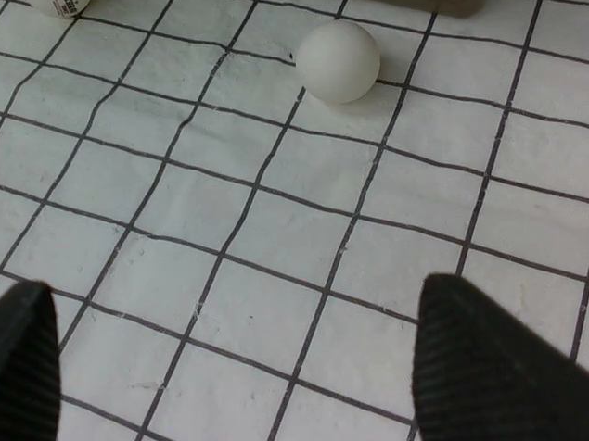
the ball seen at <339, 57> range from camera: 39.1cm
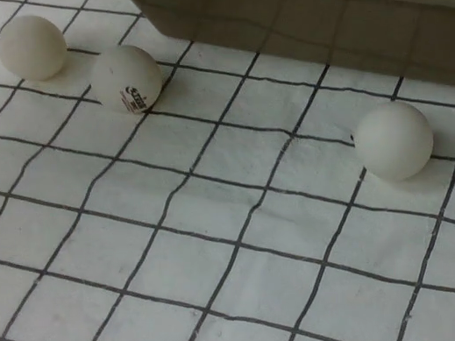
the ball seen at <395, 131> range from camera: 39.2cm
